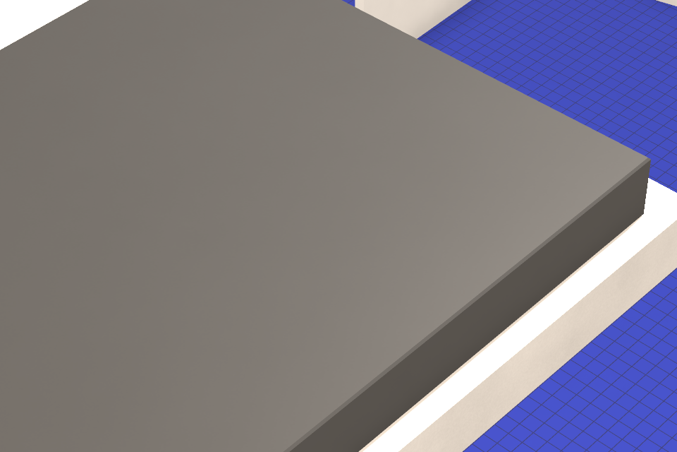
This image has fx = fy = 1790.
1. What's the depth of pixel (x=399, y=246) in this frame? (Unit: cm) A rough figure will do.
~57 cm
2. depth of pixel (x=10, y=24)
(Unit: cm) A rough figure will do.
~71 cm
3. Depth-wise, pixel (x=445, y=48) or pixel (x=535, y=282): which comes first?
pixel (x=535, y=282)
4. Pixel (x=10, y=24) to pixel (x=77, y=330), how far? (Unit: cm) A rough figure will do.
~21 cm
